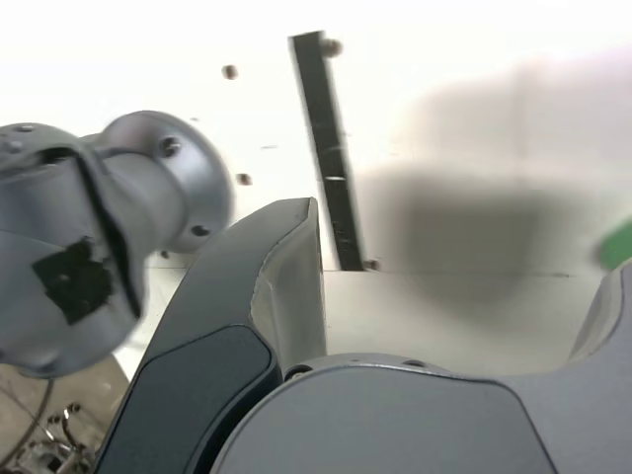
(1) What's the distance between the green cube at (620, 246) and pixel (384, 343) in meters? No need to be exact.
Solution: About 0.16 m apart.
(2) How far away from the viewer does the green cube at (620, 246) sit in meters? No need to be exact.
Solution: Around 0.21 m.
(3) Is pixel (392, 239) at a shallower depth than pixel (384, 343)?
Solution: yes
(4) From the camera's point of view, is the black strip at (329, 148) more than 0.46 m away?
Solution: no
